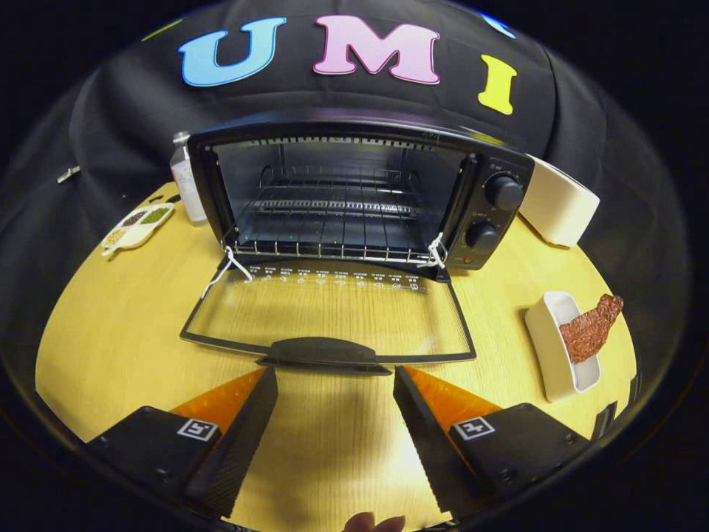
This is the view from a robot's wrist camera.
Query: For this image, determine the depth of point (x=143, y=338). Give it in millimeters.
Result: Approximately 194 millimeters.
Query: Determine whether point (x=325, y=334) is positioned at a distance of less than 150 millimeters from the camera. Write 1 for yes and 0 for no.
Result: 0
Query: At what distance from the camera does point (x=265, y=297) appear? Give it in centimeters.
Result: Approximately 25.5 centimeters.
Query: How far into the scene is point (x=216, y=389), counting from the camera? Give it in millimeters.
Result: Approximately 99 millimeters.
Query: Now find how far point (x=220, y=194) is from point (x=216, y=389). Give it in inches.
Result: Approximately 8.2 inches.
